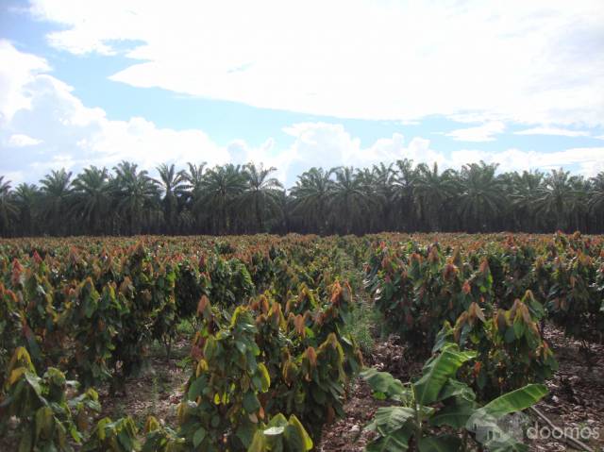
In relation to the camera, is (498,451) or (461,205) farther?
(461,205)

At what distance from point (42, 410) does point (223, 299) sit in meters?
6.49

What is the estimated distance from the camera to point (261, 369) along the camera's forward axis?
9.12ft

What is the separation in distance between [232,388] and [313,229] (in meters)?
51.0

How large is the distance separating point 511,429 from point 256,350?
1513 mm

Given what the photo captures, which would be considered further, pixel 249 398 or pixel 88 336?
pixel 88 336

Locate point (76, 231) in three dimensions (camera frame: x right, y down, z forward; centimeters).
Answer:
(-2213, 56, 4688)

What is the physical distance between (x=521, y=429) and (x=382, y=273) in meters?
3.96

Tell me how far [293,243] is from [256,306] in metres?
13.5

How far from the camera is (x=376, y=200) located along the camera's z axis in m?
48.7

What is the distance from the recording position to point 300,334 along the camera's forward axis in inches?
139

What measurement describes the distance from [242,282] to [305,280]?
1.76 metres

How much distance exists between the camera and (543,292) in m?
6.67

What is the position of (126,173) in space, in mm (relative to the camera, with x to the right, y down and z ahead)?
(-16089, -4857, 43812)

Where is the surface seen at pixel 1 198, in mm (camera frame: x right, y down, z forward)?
(-30914, -2815, 49031)

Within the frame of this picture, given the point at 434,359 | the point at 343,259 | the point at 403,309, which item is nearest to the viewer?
the point at 434,359

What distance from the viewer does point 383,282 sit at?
6.36 m

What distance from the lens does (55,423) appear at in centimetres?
234

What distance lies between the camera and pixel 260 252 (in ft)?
38.5

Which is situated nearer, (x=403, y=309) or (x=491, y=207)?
(x=403, y=309)

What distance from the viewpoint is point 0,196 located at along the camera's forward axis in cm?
4922

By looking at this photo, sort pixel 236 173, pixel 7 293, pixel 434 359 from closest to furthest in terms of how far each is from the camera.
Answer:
pixel 434 359 → pixel 7 293 → pixel 236 173

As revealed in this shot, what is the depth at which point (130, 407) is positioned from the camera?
5.70 metres
